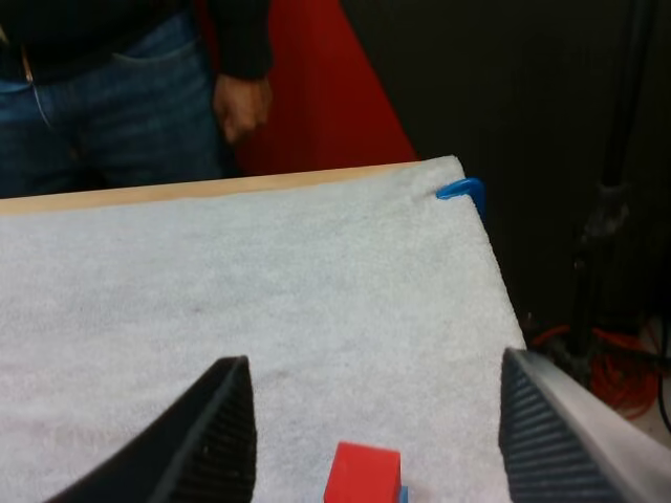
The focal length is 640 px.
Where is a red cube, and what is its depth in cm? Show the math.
Location: (362, 475)
Edges: (330, 472), (399, 472)
Size in the image = 399 - 330 = 69 px
True size ~ 4.2 cm
Depth = focal length * true size / size in the image = 640 * 4.2 / 69 = 39.0 cm
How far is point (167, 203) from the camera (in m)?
0.758
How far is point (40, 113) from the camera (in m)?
0.771
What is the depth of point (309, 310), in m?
0.606
